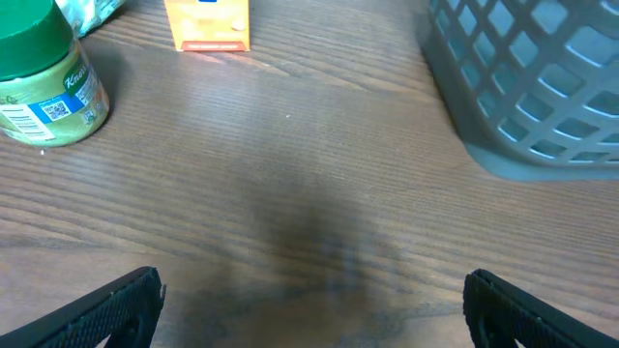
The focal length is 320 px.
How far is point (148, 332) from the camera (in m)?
0.09
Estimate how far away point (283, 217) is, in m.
0.21
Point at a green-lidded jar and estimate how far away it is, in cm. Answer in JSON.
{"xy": [54, 102], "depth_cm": 19.1}
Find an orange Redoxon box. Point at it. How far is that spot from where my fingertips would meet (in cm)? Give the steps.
Where the fingertips would meet: pixel (309, 285), depth ≈ 9.5 cm
Orange Redoxon box: pixel (209, 22), depth ≈ 27.0 cm
Forward = object depth - fingertip depth = 27.0 - 9.5 = 17.5 cm
Right of the fingertips ≈ -8.8 cm
Down from the fingertips ≈ -16.5 cm
Straight-line distance = √(forward² + right² + down²) = √(17.5² + (-8.8)² + (-16.5)²) = 25.6 cm
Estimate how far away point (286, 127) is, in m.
0.26
